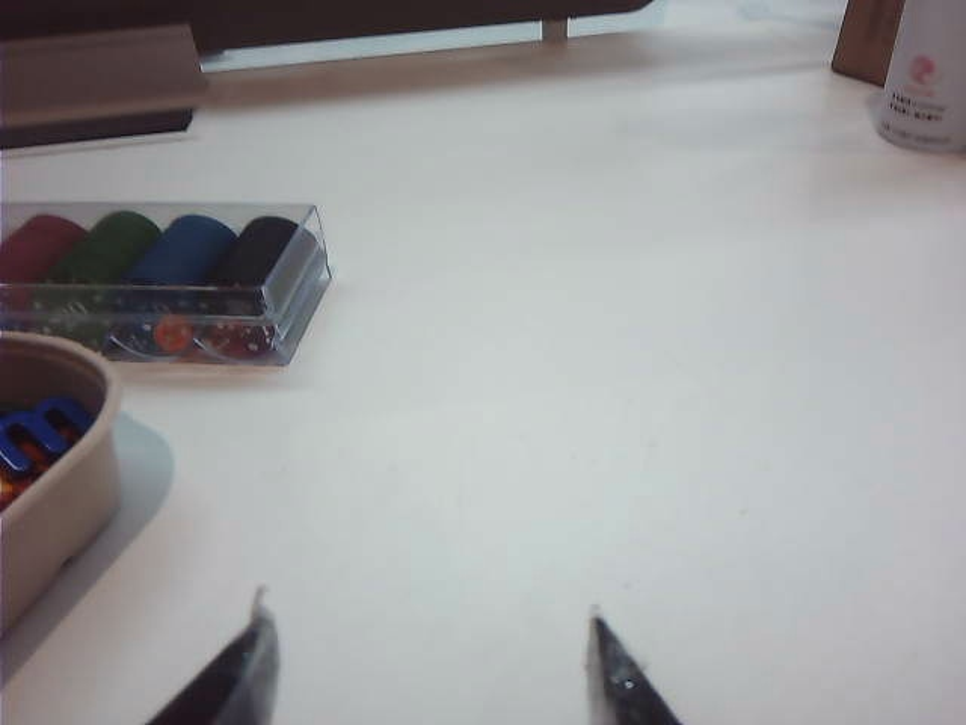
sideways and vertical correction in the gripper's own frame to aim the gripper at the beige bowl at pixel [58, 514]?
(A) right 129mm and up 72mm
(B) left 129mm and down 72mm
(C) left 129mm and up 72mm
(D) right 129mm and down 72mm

(B) left 129mm and down 72mm

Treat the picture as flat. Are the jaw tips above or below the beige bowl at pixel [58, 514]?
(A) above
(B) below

(B) below

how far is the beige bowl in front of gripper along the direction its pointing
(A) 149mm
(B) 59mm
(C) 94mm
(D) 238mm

(C) 94mm

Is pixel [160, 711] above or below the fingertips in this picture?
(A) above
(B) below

(B) below

